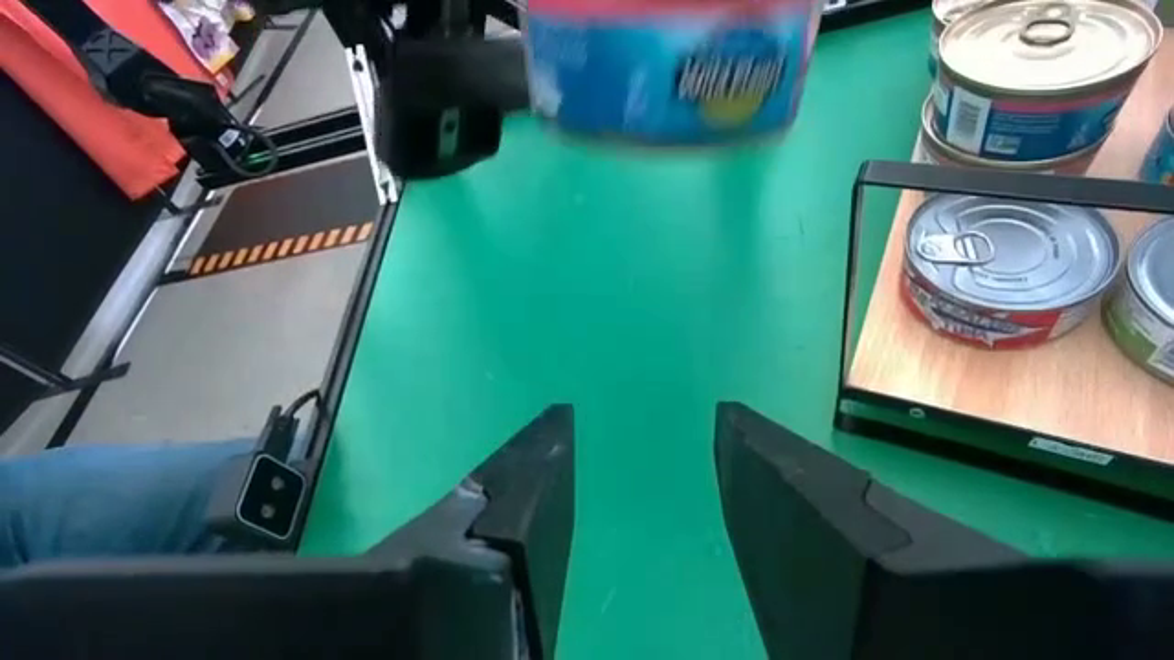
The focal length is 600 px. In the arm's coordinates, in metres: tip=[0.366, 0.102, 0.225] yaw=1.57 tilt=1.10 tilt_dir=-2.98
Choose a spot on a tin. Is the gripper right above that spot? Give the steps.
Tin: at (1046, 57)
Going straight down, the gripper lands: below the picture
Offset right in the picture ≈ 0.186 m
Offset up in the picture ≈ 0.222 m
Picture right, in the arm's axes = (cos(yaw), sin(yaw)) = (cos(1.57), sin(1.57)) = (0.001, 1.000)
Picture up, in the arm's axes = (-sin(yaw), cos(yaw)) = (-1.000, 0.001)
Move = offset right × picture right + offset up × picture up = 0.186 × (0.001, 1.000) + 0.222 × (-1.000, 0.001) = (-0.222, 0.186) m
New position = tip + move = (0.366, 0.102) + (-0.222, 0.186) = (0.144, 0.288) m
Distance to move = √((-0.222)² + 0.186²) = 0.290 m
Lined up (within 0.02 m)? 0.290 ≥ 0.02, so no
